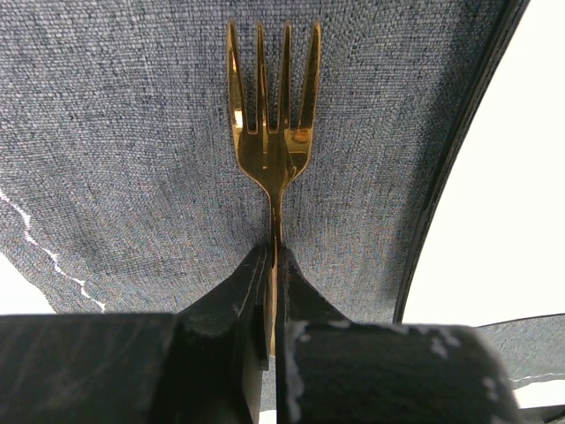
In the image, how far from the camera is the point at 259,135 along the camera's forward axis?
0.102 meters

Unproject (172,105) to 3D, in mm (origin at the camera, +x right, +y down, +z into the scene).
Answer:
(-31, -30, 94)

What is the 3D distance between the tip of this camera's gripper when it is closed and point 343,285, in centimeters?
4.6

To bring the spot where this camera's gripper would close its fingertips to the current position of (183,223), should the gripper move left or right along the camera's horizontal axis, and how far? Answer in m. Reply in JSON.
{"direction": "left", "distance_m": 0.034}

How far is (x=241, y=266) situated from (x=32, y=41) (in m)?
0.081

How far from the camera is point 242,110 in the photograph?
3.76 inches

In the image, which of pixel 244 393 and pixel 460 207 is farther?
pixel 460 207

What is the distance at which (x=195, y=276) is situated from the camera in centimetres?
15.5

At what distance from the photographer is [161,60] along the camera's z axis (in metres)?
0.085

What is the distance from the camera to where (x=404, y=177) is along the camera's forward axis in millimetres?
121

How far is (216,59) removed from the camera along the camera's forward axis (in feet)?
0.281

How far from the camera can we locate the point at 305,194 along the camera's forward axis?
0.124 m

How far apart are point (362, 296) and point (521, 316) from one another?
0.311 feet

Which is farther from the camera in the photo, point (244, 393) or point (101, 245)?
point (101, 245)

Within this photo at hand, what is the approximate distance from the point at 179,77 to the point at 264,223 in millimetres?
62

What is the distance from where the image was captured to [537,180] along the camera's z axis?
12.0cm

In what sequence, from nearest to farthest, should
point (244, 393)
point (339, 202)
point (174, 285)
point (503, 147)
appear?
point (244, 393), point (503, 147), point (339, 202), point (174, 285)

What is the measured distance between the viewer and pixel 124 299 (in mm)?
166

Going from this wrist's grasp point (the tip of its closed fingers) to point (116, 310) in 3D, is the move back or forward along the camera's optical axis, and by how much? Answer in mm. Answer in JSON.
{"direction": "forward", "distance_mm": 24}

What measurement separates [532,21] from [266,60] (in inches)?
2.49

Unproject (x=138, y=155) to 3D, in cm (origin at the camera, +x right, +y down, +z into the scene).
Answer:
(-4.5, -1.8, 10.5)

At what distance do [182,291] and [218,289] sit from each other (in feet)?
0.254

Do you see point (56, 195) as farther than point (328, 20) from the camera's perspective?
Yes

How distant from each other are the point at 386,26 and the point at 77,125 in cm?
8.7

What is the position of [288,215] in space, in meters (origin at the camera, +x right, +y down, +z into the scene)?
(0.001, 0.000, 0.131)

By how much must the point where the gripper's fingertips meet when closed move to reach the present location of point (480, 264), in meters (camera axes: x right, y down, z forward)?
(0.092, 0.006, 0.004)

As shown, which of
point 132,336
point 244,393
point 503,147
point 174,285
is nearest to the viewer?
point 132,336
